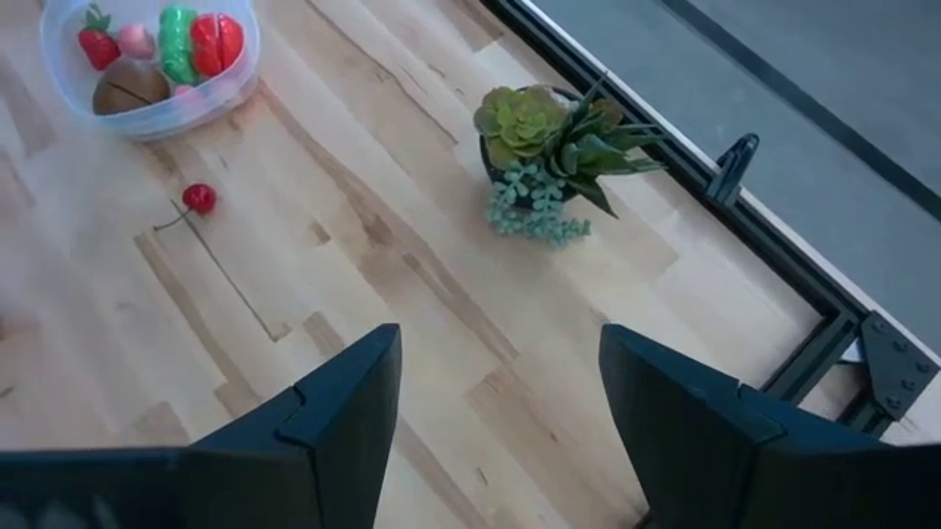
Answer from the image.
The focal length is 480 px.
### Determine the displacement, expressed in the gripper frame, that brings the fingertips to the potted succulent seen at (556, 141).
right 53 millimetres, up 18 millimetres and forward 261 millimetres

